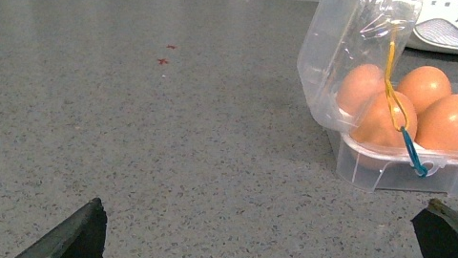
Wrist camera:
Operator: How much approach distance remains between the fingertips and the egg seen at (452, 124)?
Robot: roughly 13.6 cm
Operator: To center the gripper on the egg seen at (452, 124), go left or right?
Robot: right
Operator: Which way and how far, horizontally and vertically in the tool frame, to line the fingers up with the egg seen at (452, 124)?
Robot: right 13.7 cm / down 4.8 cm
